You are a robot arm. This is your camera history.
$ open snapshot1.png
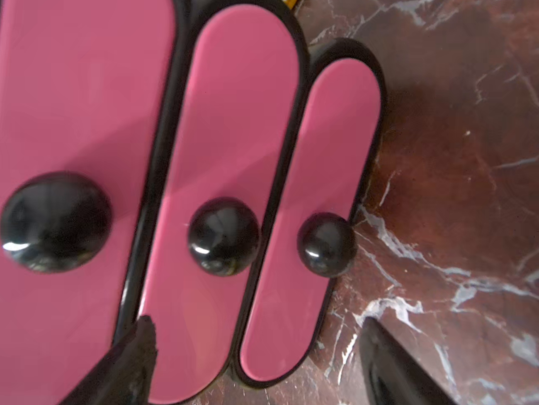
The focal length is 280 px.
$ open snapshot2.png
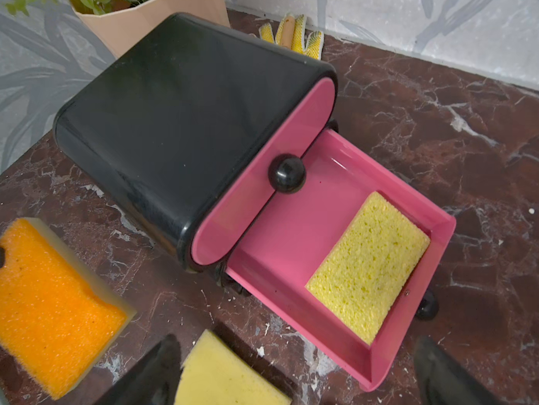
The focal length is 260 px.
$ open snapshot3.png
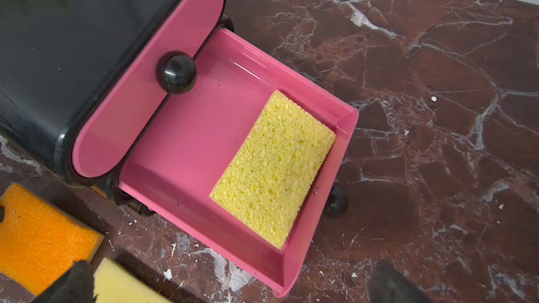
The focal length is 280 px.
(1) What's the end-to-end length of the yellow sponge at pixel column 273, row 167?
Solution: 120mm.
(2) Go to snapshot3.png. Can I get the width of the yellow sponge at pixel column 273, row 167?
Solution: 74mm.
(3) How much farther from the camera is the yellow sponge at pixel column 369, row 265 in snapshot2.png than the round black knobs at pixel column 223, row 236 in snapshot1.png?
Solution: 149mm.
